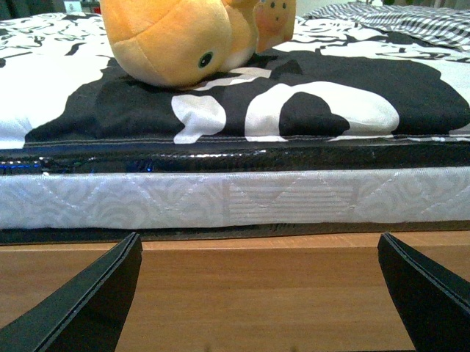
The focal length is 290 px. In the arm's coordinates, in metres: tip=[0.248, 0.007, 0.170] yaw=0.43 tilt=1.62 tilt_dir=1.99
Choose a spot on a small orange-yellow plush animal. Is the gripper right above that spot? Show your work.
Small orange-yellow plush animal: pixel (170, 43)
Going straight down, the gripper lands at: (257, 243)
Offset right in the picture ≈ -0.054 m
Offset up in the picture ≈ 0.162 m
Picture right, in the arm's axes = (cos(yaw), sin(yaw)) = (cos(0.43), sin(0.43)) = (0.909, 0.417)
Picture up, in the arm's axes = (-sin(yaw), cos(yaw)) = (-0.417, 0.909)
Move = offset right × picture right + offset up × picture up = -0.054 × (0.909, 0.417) + 0.162 × (-0.417, 0.909) = (-0.117, 0.125) m
Target = tip + move = (0.248, 0.007) + (-0.117, 0.125) = (0.131, 0.132) m
Distance to move = √((-0.117)² + 0.125²) = 0.171 m
Lined up (within 0.02 m)? 0.171 ≥ 0.02, so no
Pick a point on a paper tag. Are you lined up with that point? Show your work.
Paper tag: pixel (275, 15)
Going straight down, the gripper lands at: (257, 243)
Offset right in the picture ≈ 0.036 m
Offset up in the picture ≈ 0.268 m
Picture right, in the arm's axes = (cos(yaw), sin(yaw)) = (cos(0.43), sin(0.43)) = (0.909, 0.417)
Picture up, in the arm's axes = (-sin(yaw), cos(yaw)) = (-0.417, 0.909)
Move = offset right × picture right + offset up × picture up = 0.036 × (0.909, 0.417) + 0.268 × (-0.417, 0.909) = (-0.079, 0.259) m
Target = tip + move = (0.248, 0.007) + (-0.079, 0.259) = (0.169, 0.266) m
Distance to move = √((-0.079)² + 0.259²) = 0.271 m
Lined up (within 0.02 m)? 0.271 ≥ 0.02, so no
